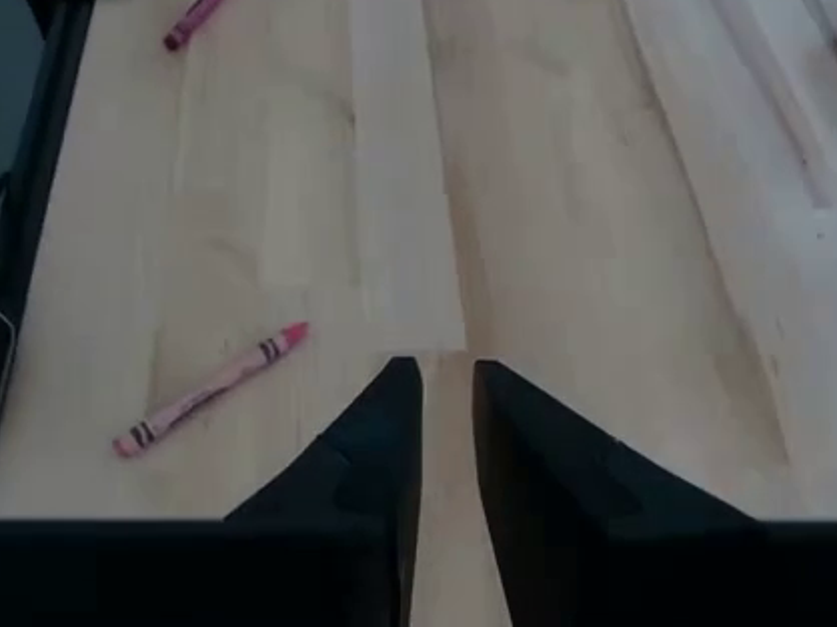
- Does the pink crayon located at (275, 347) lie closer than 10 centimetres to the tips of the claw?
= nope
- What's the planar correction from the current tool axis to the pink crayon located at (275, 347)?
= left 6.0 centimetres, then down 7.5 centimetres
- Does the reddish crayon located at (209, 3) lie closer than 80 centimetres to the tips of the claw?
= yep
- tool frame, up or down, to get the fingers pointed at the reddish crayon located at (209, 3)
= up
